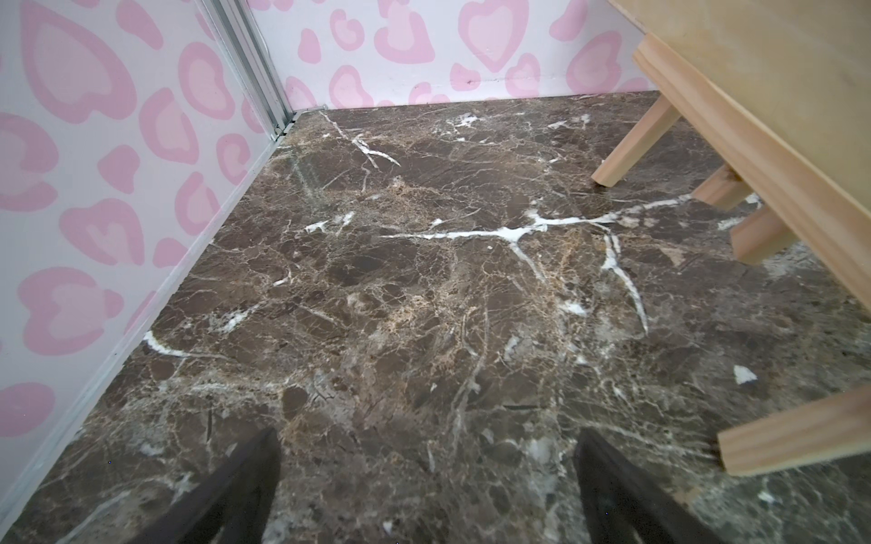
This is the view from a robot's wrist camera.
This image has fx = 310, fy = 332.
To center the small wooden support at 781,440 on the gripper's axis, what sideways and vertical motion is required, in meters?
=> 0.152 to the right / 0.031 down
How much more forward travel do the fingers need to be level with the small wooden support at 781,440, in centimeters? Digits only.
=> 2.3
